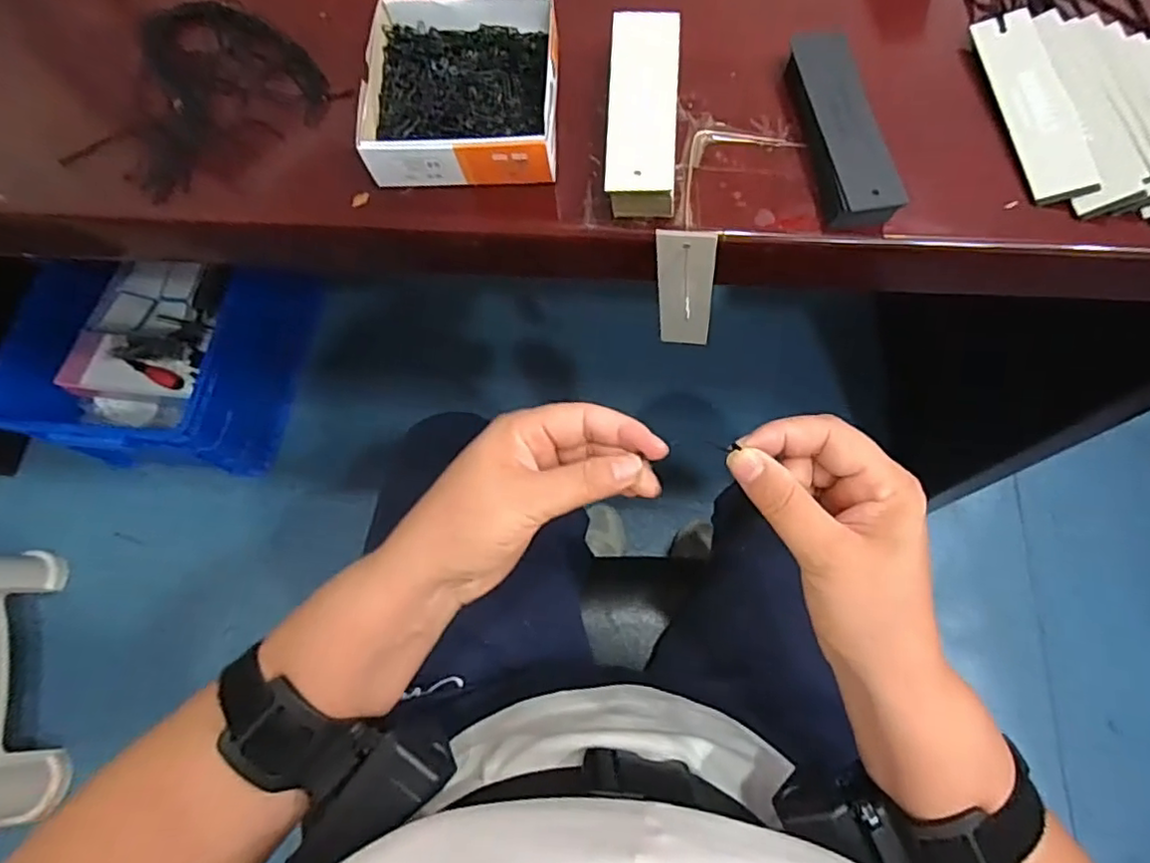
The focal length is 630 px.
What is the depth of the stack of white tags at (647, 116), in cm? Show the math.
Endpoints: (645, 12), (638, 219)
Actual span: about 11.5 cm
Span in pixels = sqrt((645 - 638)^2 + (219 - 12)^2) = 207 px
Depth = focal length * actual span / span in pixels = 630 * 11.5 / 207 = 35.0 cm
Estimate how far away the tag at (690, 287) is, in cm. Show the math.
Endpoints: (687, 230), (679, 344)
Actual span: about 6.9 cm
Span in pixels = sqrt((687 - 679)^2 + (344 - 230)^2) = 114 px
Depth = focal length * actual span / span in pixels = 630 * 6.9 / 114 = 38.1 cm
